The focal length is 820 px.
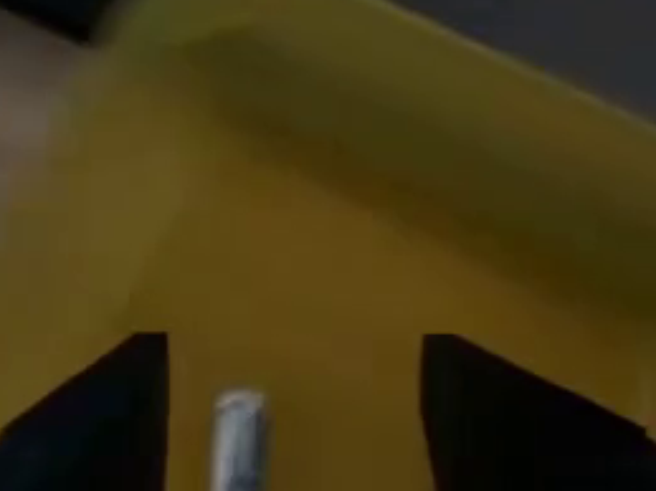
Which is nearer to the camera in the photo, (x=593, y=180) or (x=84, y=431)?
(x=84, y=431)

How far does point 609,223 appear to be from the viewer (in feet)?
0.532

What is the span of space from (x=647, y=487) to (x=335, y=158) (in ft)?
0.444

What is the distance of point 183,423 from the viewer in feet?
0.580

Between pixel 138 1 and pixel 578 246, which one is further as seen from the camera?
pixel 578 246

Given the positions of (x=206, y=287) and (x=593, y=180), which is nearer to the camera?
(x=593, y=180)

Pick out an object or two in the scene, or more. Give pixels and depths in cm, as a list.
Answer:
- yellow bin [512,148]: 15.5 cm

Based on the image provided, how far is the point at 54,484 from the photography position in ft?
0.205

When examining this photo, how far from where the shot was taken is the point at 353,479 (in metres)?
0.176

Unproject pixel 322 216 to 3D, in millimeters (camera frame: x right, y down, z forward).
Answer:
(-2, -7, 194)

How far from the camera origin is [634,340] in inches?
7.37

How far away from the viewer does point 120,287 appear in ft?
0.614

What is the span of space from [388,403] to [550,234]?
0.162 ft

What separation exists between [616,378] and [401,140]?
0.230 feet

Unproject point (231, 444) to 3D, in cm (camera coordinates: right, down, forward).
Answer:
(-1.9, 3.8, 15.7)

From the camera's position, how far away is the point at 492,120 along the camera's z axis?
0.150 m

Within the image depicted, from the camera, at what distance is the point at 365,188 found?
196mm
